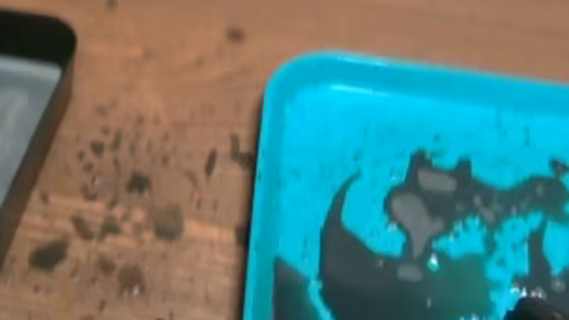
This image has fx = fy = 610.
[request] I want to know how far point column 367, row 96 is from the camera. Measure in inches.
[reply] approx. 15.1 inches
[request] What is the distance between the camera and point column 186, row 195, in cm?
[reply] approx. 32.0 centimeters
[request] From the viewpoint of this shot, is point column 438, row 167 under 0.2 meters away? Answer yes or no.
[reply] no
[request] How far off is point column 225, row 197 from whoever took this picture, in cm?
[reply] approx. 32.4 centimeters
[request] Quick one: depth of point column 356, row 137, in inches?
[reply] approx. 14.2 inches
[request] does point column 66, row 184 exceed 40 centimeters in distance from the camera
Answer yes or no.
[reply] no
